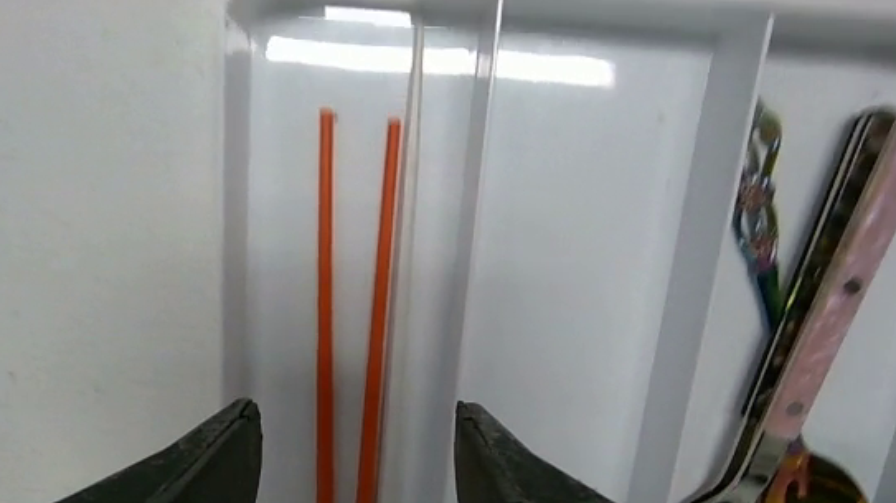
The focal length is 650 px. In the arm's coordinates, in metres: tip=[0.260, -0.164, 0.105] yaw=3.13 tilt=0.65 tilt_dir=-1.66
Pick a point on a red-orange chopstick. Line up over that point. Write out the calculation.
Red-orange chopstick: pixel (385, 238)
Spot straight below the gripper: (353, 326)
Offset right in the picture ≈ 0.012 m
Offset up in the picture ≈ 0.033 m
Picture right, in the arm's axes = (cos(yaw), sin(yaw)) = (cos(3.13), sin(3.13)) = (-1.000, 0.012)
Picture up, in the arm's axes = (-sin(yaw), cos(yaw)) = (-0.012, -1.000)
Move = offset right * picture right + offset up * picture up = 0.012 * (-1.000, 0.012) + 0.033 * (-0.012, -1.000) = (-0.012, -0.033) m
Goal = tip + move = (0.260, -0.164) + (-0.012, -0.033) = (0.248, -0.197) m
Distance to move = sqrt((-0.012)^2 + (-0.033)^2) = 0.035 m
Lined up before the move (within 0.02 m)? 0.035 >= 0.02, so no
